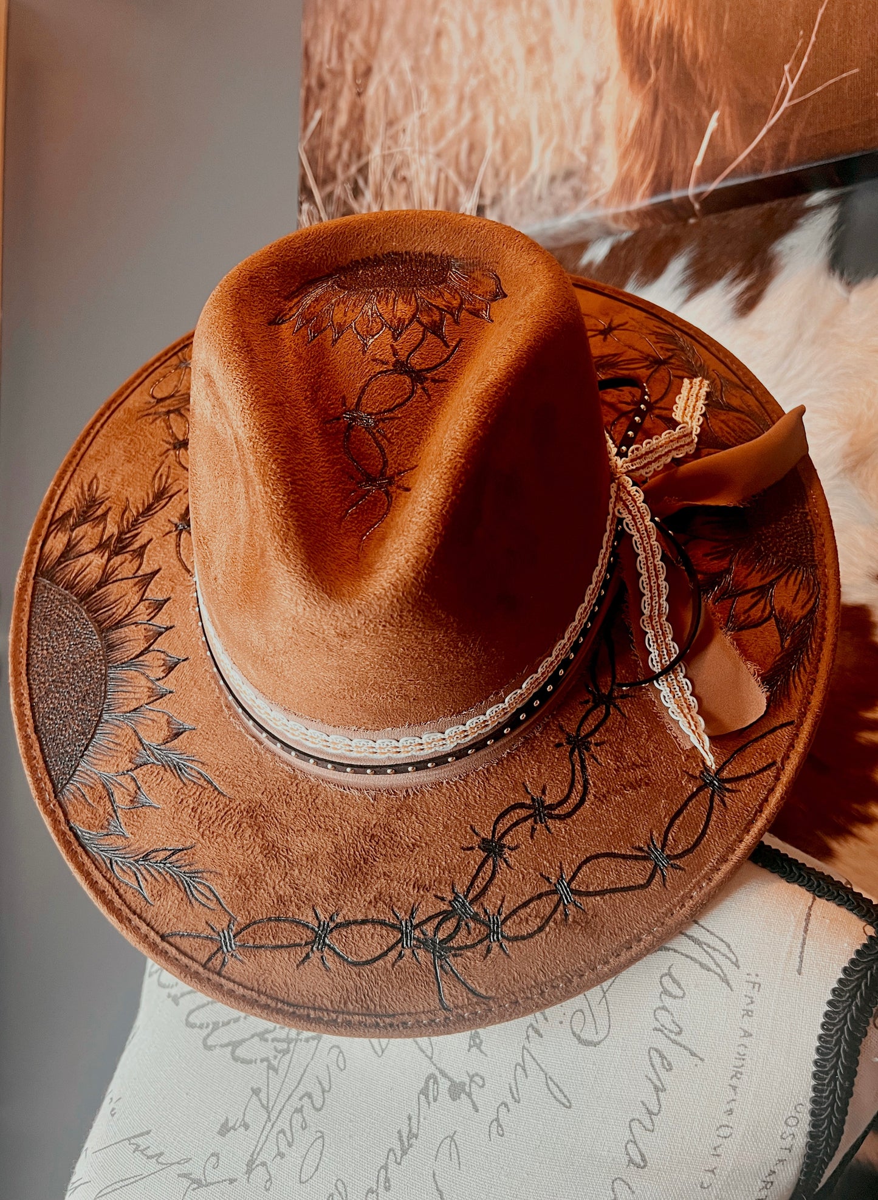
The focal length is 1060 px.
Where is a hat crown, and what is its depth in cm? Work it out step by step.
Pixel: (395, 467)
Edges: (373, 730), (413, 215)
Span in the image = √((413 − 373)² + (730 − 215)²) = 517 px
Real span ≈ 19.8 cm
Depth = focal length × real span ÷ span in the image = 1060 × 19.8 ÷ 517 = 40.6 cm
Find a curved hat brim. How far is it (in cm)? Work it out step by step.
Pixel: (431, 850)
Edges: (29, 771), (815, 718)
Span in the image = √((815 − 29)² + (771 − 718)²) = 788 px
Real span ≈ 34.9 cm
Depth = focal length × real span ÷ span in the image = 1060 × 34.9 ÷ 788 = 46.9 cm
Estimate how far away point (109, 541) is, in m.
0.544
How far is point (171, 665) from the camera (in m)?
0.507
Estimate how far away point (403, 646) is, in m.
0.385
